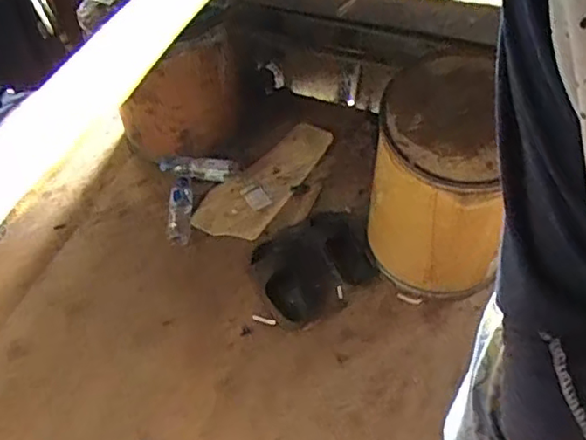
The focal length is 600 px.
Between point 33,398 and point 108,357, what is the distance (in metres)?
0.182

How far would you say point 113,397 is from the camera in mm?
1351

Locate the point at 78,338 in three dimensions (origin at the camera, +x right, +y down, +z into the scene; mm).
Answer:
(-522, 287, 1458)

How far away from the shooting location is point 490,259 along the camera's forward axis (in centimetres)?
136.8

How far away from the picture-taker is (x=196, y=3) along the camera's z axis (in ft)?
3.432

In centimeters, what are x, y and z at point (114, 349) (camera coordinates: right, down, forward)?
(-42.1, 30.6, 142.2)

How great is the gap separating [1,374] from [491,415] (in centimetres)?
118.8

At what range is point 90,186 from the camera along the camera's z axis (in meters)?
1.665

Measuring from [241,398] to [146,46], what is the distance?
769mm

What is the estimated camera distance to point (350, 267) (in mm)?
1526

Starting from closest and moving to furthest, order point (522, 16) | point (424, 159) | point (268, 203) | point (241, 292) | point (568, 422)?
point (522, 16) < point (568, 422) < point (424, 159) < point (241, 292) < point (268, 203)

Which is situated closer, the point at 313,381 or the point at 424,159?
the point at 424,159

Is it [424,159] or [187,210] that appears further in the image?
[187,210]

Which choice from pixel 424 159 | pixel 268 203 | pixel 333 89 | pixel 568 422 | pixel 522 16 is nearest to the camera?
pixel 522 16

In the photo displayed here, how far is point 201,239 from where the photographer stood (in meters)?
1.582

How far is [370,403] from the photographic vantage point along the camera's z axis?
4.410 ft

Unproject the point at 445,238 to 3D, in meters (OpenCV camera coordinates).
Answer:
(0.319, 0.039, 1.276)

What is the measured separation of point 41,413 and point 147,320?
12.02 inches

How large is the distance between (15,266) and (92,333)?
279 millimetres

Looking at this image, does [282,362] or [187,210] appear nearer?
[282,362]

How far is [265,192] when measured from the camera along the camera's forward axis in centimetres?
169.2

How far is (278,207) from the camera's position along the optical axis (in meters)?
1.667

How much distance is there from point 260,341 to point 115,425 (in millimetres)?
367
